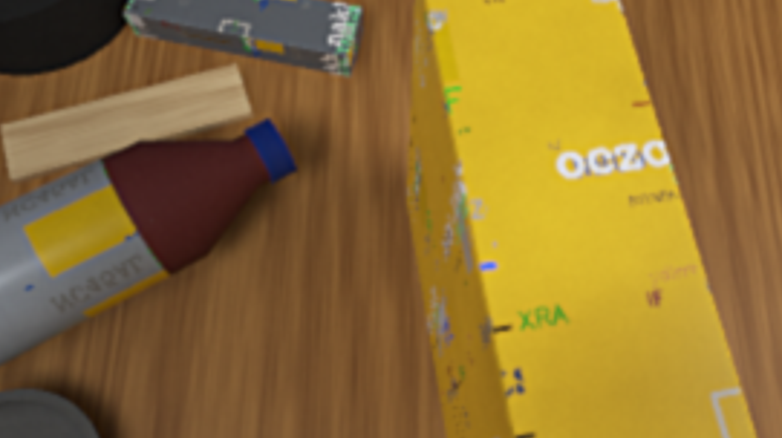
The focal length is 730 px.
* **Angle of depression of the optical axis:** 70°
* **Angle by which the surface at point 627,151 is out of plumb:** 90°
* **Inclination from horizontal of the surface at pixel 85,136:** 0°
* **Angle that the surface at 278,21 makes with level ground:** 0°
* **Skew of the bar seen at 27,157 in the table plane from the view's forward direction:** 72°
